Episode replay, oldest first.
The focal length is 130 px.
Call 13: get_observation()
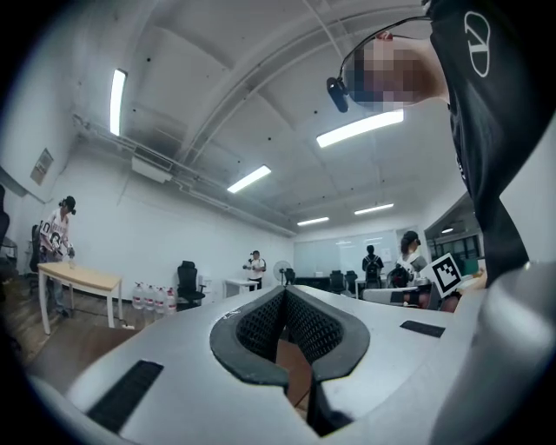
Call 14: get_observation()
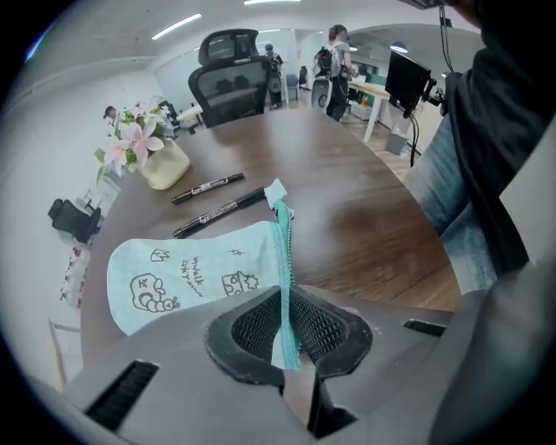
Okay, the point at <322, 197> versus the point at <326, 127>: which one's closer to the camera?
The point at <322, 197>
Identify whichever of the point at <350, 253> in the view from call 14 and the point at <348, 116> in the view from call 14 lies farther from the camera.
The point at <348, 116> in the view from call 14
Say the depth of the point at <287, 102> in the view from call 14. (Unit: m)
2.95 m
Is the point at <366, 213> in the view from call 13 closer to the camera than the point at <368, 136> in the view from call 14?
No
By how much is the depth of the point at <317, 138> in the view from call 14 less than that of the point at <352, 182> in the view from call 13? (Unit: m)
3.66 m
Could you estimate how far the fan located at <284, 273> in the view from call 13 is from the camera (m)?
5.00 m
